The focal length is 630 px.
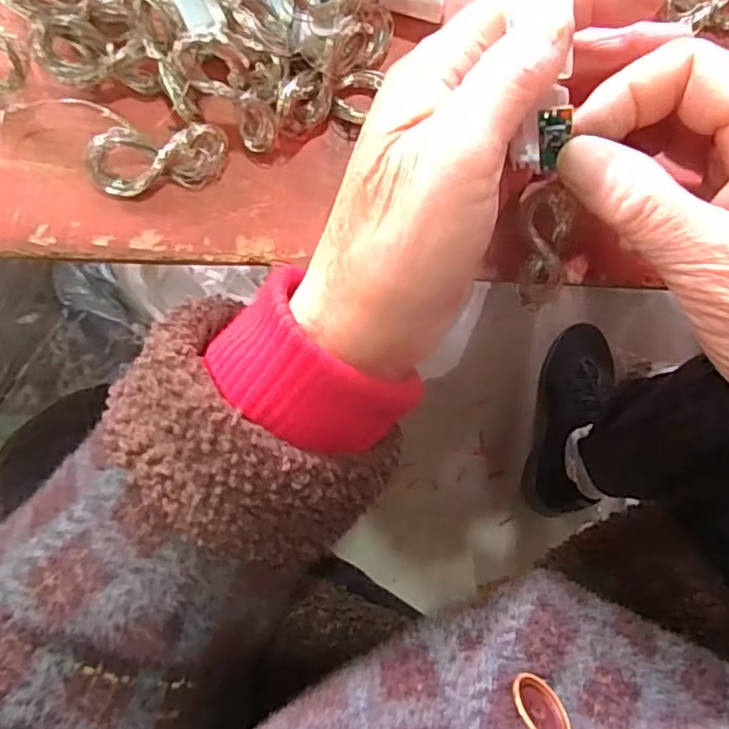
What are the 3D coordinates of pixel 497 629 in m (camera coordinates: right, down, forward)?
(0.047, 0.091, 0.218)

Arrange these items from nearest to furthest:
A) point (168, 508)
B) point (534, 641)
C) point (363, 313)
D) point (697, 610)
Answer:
point (363, 313) → point (168, 508) → point (534, 641) → point (697, 610)

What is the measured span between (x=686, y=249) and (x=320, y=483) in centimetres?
12.7

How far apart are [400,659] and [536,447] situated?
547 millimetres

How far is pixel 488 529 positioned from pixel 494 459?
8.8 cm

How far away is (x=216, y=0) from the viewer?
0.21 m

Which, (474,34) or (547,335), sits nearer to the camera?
(474,34)

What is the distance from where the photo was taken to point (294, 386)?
0.606 ft

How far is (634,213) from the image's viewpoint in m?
0.17

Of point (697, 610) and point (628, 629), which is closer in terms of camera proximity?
point (628, 629)

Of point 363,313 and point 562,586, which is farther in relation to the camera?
point 562,586

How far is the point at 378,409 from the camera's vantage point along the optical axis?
20.7 centimetres

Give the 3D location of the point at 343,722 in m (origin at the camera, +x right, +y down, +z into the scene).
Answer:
(-0.005, 0.109, 0.199)

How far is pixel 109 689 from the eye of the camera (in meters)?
0.22

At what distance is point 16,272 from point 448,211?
0.65 metres

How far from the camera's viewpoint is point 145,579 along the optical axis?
20.8cm

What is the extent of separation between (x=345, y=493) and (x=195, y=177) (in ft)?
0.42

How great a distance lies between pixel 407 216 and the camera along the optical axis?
163 millimetres

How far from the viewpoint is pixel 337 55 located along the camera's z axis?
218 mm

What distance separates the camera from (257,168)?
0.24 m

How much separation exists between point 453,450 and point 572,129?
61.9 centimetres

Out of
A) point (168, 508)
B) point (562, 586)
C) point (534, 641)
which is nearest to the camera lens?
point (168, 508)

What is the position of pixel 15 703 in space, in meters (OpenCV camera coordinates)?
(-0.113, 0.111, 0.225)
